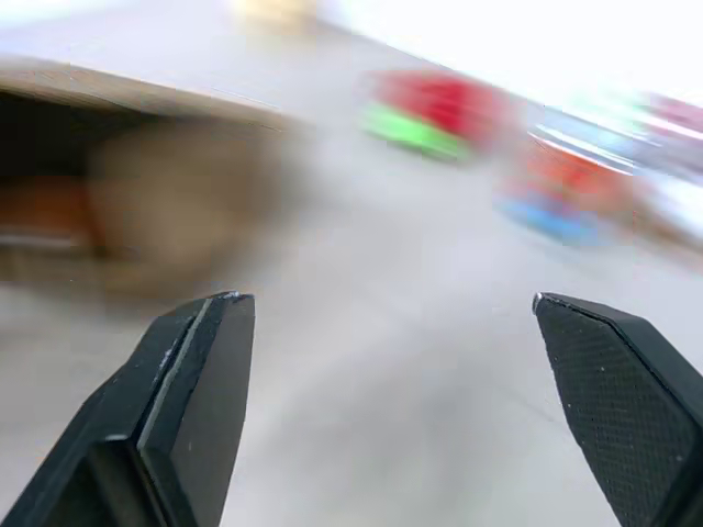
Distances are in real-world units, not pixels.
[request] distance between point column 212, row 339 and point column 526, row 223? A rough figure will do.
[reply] 33 cm.
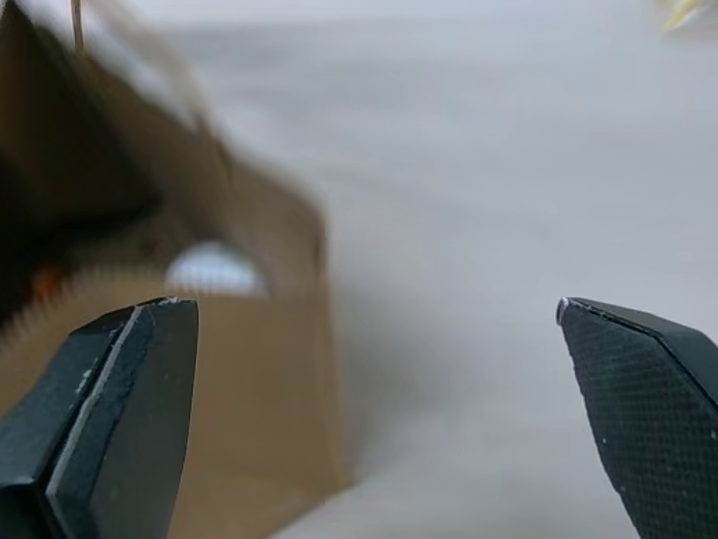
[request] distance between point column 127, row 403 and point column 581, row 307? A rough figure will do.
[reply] 8 cm.
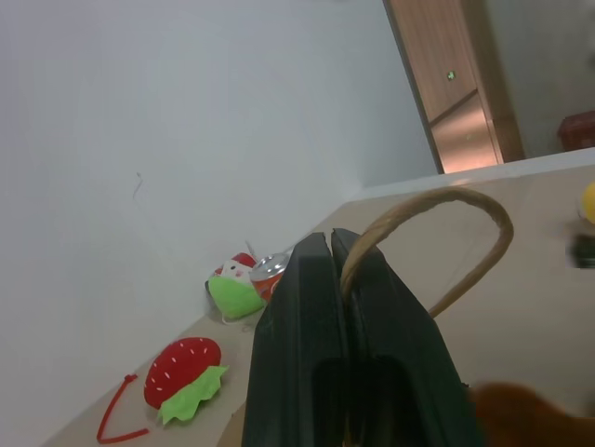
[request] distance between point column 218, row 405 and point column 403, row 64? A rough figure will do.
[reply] 108 cm.
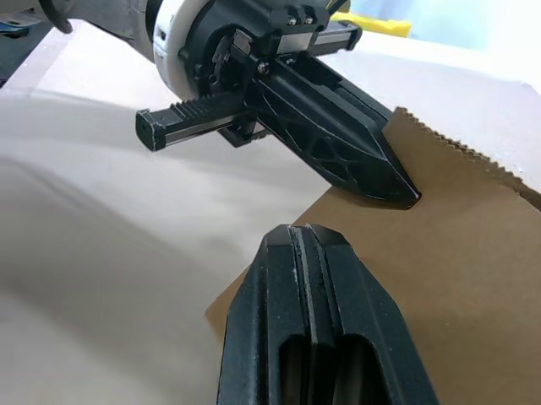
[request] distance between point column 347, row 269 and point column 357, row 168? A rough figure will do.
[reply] 6 cm.
